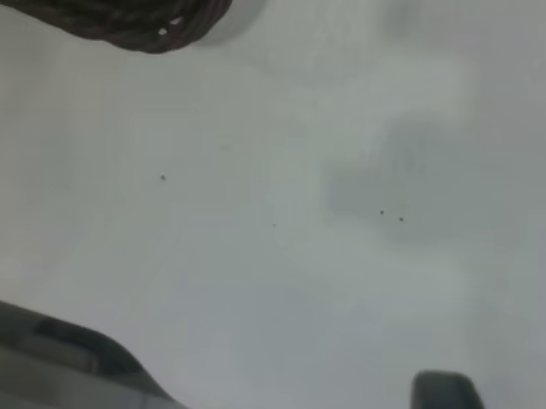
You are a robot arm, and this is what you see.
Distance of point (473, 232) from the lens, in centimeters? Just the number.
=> 44
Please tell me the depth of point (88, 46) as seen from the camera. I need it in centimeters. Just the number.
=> 44
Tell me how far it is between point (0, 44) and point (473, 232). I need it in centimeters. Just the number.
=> 24
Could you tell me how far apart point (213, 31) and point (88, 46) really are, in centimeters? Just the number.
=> 6
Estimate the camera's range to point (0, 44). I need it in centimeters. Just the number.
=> 45
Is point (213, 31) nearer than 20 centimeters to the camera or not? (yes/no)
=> no
